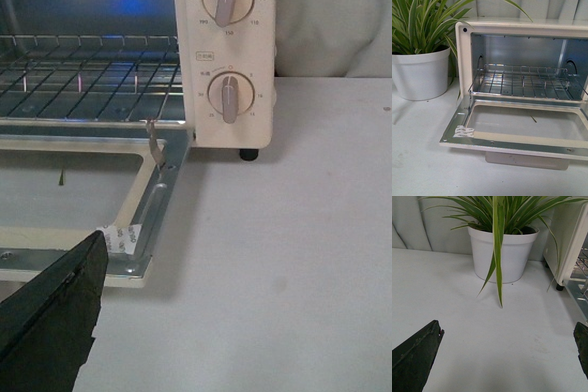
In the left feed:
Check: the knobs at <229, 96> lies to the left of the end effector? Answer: yes
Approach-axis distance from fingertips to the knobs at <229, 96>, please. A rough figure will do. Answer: In the pointing direction, the distance still to close between the jaws and the knobs at <229, 96> is 22 cm.
